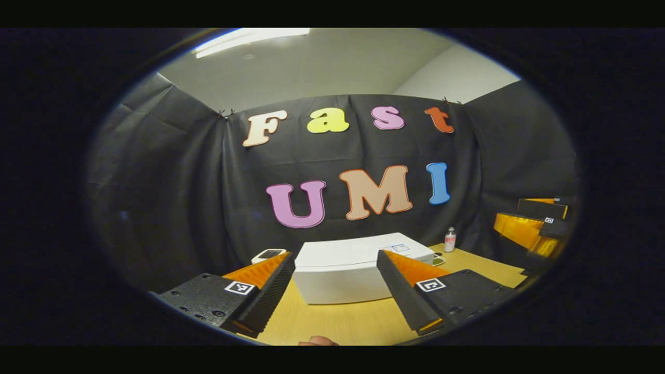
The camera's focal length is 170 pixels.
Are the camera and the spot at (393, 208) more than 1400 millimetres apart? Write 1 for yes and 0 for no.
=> 0
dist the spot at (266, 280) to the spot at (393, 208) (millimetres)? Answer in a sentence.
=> Measured point to point, the spot at (266, 280) and the spot at (393, 208) are 753 millimetres apart.
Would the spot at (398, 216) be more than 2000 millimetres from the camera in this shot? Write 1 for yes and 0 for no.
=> 0
